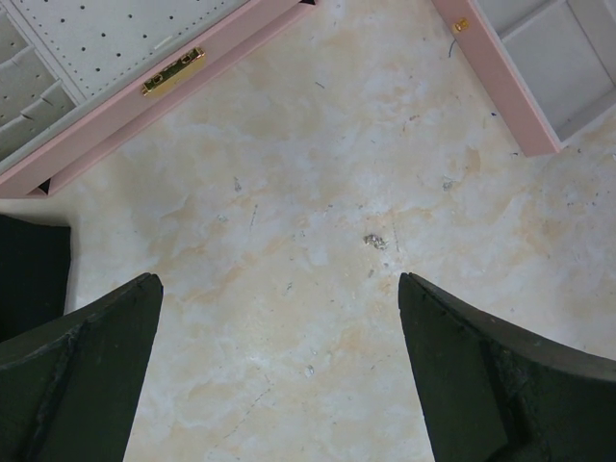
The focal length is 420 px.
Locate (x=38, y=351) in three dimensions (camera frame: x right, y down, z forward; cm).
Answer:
(-5.2, 2.3, 7.5)

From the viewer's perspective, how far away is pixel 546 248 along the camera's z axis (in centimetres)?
33.4

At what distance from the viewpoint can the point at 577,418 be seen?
0.063 metres

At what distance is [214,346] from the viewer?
0.294 meters

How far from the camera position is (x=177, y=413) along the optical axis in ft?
0.958

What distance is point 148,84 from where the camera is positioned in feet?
0.666

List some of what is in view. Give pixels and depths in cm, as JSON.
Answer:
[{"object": "box", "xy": [105, 115], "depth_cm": 20.4}]

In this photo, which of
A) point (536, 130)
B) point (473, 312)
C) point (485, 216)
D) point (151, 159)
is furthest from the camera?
point (485, 216)

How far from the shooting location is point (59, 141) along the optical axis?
0.194 m

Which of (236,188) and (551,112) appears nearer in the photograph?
(236,188)

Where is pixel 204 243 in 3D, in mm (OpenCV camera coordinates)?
(-73, 9, 287)

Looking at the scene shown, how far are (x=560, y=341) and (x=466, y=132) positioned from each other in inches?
7.22

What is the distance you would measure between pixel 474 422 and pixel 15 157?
21.1cm

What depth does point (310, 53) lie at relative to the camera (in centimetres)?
29.0

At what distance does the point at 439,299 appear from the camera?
0.117 m

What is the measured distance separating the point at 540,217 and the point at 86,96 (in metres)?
0.322

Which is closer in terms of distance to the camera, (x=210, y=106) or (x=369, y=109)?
(x=210, y=106)

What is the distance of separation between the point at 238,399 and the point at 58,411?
0.784ft
